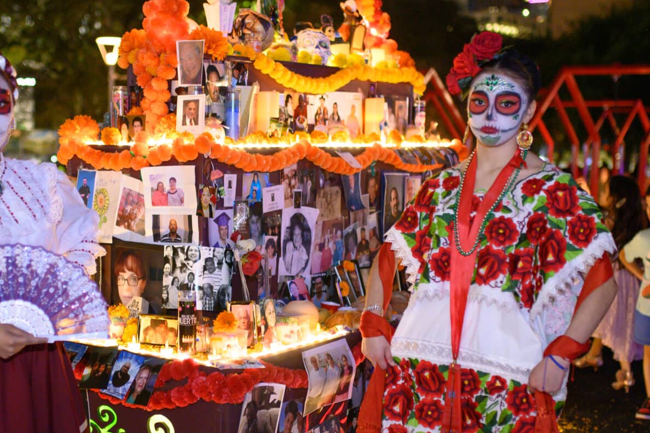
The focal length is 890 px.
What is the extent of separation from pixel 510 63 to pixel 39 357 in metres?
1.92

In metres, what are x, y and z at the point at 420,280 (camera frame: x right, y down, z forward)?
(0.35, 0.24, 3.33)

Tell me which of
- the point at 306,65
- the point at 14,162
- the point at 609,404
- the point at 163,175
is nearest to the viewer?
the point at 14,162

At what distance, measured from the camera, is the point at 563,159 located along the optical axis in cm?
4362

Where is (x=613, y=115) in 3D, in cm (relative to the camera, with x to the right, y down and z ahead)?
(594, -207, 1927)

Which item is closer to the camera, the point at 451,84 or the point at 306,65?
the point at 451,84

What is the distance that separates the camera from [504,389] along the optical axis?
3123 millimetres

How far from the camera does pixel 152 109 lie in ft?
14.4

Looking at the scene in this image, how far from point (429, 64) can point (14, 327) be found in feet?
95.2

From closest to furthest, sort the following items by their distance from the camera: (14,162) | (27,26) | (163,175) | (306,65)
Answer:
(14,162), (163,175), (306,65), (27,26)

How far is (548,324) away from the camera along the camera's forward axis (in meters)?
3.20

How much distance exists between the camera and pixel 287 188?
4609 mm

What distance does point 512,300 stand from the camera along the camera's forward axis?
3143 mm

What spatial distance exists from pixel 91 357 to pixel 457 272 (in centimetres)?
183

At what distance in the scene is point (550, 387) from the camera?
303cm

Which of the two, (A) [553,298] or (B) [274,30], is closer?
(A) [553,298]

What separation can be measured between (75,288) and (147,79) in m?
2.00

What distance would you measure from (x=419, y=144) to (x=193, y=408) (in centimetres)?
295

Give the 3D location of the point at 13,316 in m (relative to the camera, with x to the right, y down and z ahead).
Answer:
(-0.94, 0.30, 2.61)

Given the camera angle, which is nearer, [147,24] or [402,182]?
[147,24]

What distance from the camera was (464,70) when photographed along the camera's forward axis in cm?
331

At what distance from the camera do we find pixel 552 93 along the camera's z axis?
12.5 m

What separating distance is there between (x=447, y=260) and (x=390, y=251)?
0.32m
